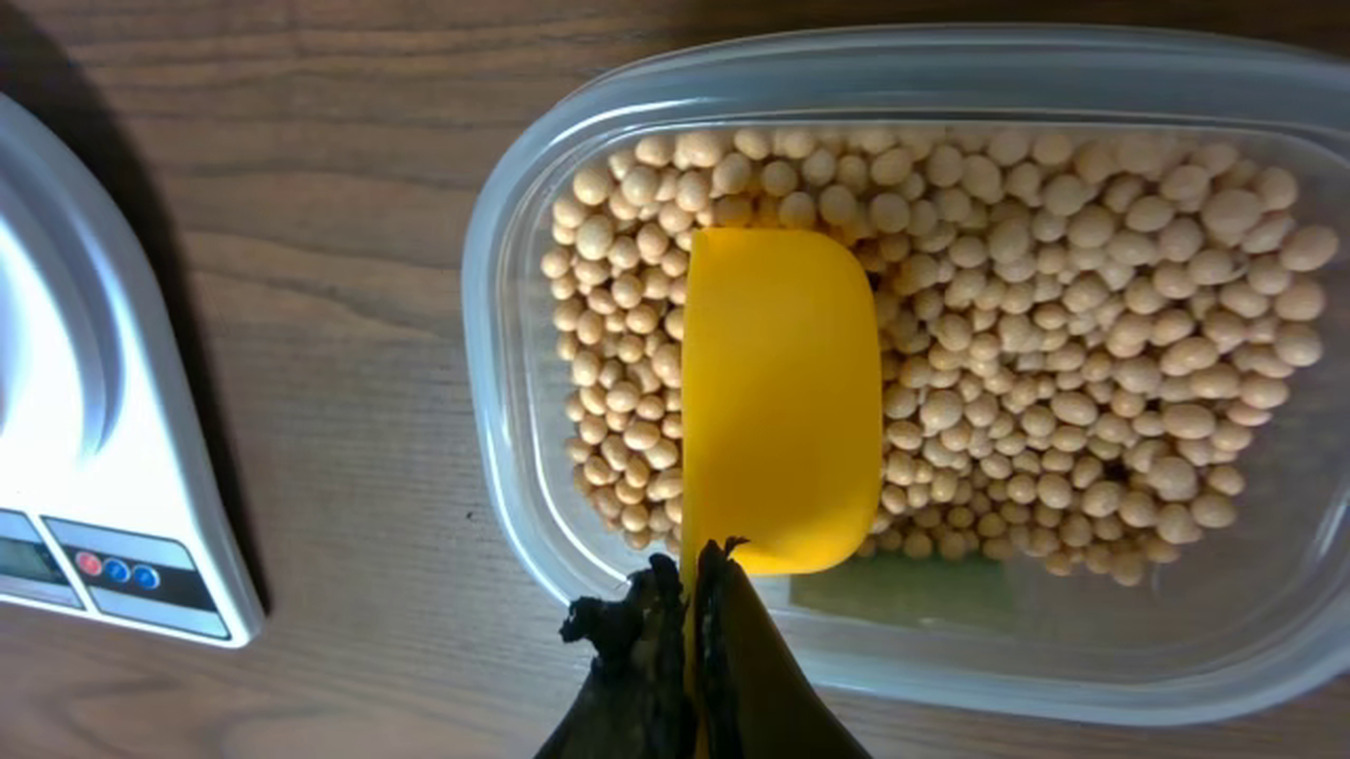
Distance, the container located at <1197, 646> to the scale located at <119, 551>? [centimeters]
Roughly 33.8 centimeters.
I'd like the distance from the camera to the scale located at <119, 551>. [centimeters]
26.1 centimeters.
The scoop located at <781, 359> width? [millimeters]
Probably around 32 millimeters.
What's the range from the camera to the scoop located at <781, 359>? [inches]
I'd estimate 4.3 inches.
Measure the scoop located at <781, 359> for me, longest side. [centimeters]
My estimate is 5.7 centimeters.
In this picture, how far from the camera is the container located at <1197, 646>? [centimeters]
The camera is 12.6 centimeters from the container located at <1197, 646>.
